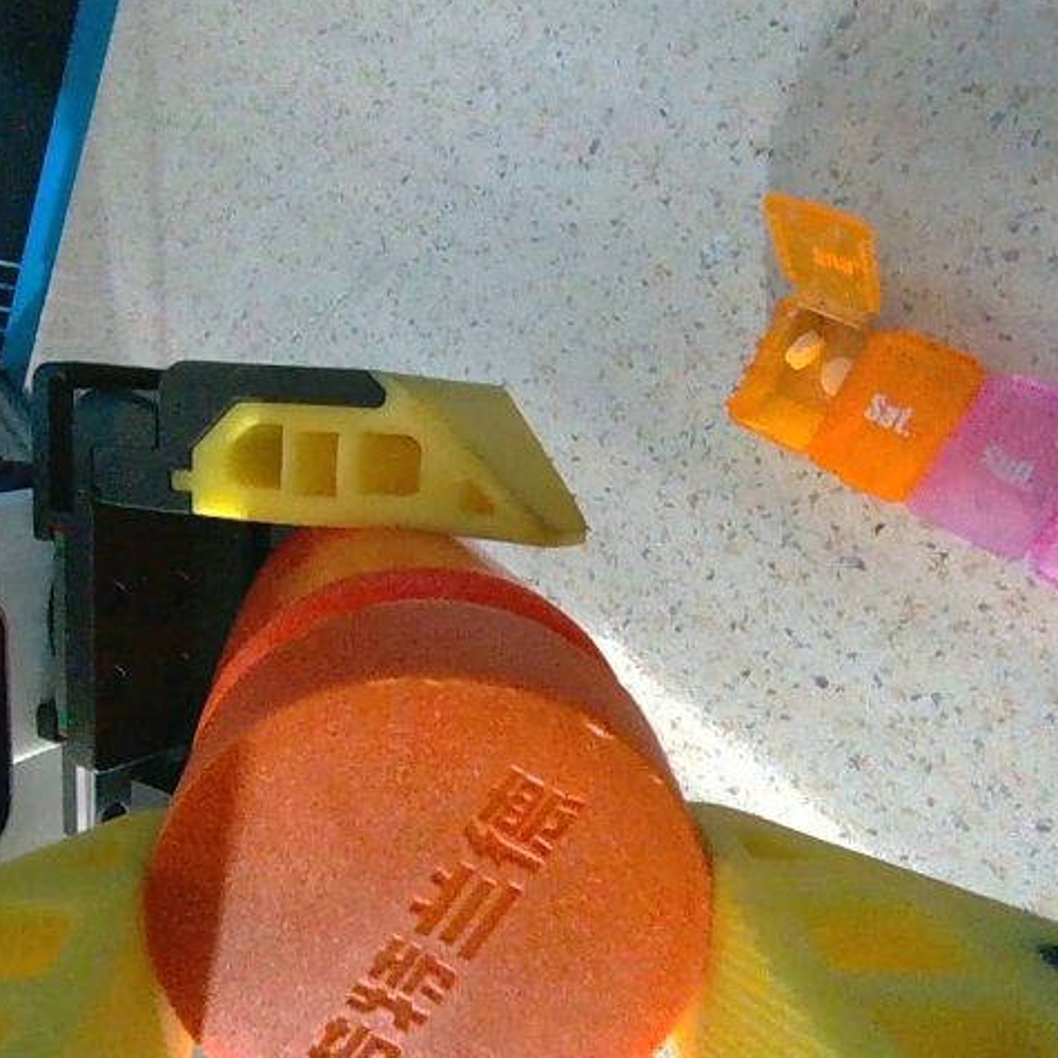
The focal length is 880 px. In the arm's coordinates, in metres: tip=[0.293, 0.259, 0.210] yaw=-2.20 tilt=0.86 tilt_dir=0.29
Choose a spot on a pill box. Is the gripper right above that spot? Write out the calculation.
Pill box: pixel (1005, 468)
Spot straight below the gripper: (432, 856)
Offset right in the picture ≈ 0.026 m
Offset up in the picture ≈ 0.051 m
Picture right, in the arm's axes = (cos(yaw), sin(yaw)) = (cos(-2.20), sin(-2.20)) = (-0.589, -0.808)
Picture up, in the arm's axes = (-sin(yaw), cos(yaw)) = (0.808, -0.589)
Move = offset right × picture right + offset up × picture up = 0.026 × (-0.589, -0.808) + 0.051 × (0.808, -0.589) = (0.026, -0.051) m
Target = tip + move = (0.293, 0.259) + (0.026, -0.051) = (0.319, 0.208) m
Length of the move = √(0.026² + (-0.051)²) = 0.057 m
Lined up (within 0.02 m)? 0.057 ≥ 0.02, so no
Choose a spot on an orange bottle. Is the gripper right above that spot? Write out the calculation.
Orange bottle: pixel (419, 827)
Spot straight below the gripper: (432, 856)
Offset right in the picture ≈ 0.014 m
Offset up in the picture ≈ 0.010 m
Picture right, in the arm's axes = (cos(yaw), sin(yaw)) = (cos(-2.20), sin(-2.20)) = (-0.589, -0.808)
Picture up, in the arm's axes = (-sin(yaw), cos(yaw)) = (0.808, -0.589)
Move = offset right × picture right + offset up × picture up = 0.014 × (-0.589, -0.808) + 0.010 × (0.808, -0.589) = (0.000, -0.017) m
Target = tip + move = (0.293, 0.259) + (0.000, -0.017) = (0.293, 0.242) m
Length of the move = √(0.000² + (-0.017)²) = 0.017 m
Lined up (within 0.02 m)? 0.017 < 0.02, so yes
